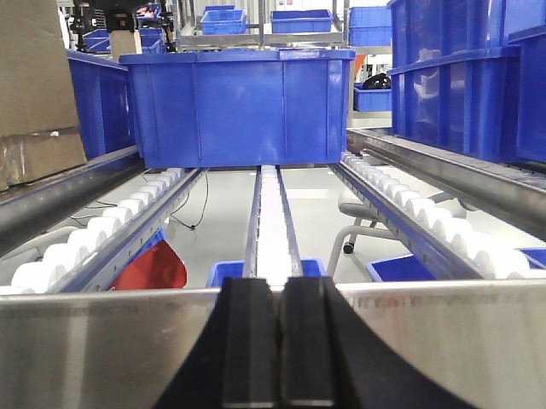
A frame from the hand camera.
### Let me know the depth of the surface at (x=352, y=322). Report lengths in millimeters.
92 mm

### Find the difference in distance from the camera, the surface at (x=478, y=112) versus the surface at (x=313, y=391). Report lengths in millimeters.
568 mm

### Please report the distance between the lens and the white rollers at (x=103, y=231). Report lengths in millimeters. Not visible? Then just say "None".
369 mm

